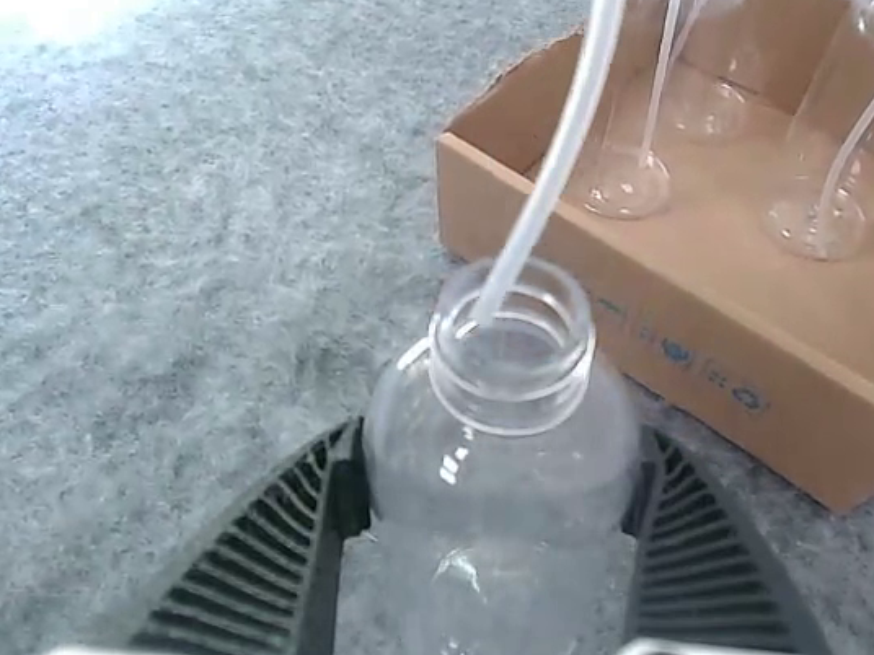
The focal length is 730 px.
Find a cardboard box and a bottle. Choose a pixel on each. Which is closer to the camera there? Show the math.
Cardboard box: pixel (832, 367), depth ≈ 18.0 cm
Bottle: pixel (503, 435), depth ≈ 10.6 cm
Comparison: 10.6 < 18.0
Closer: bottle
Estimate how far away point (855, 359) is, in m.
0.249
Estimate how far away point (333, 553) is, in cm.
10.4
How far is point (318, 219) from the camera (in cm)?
28.0
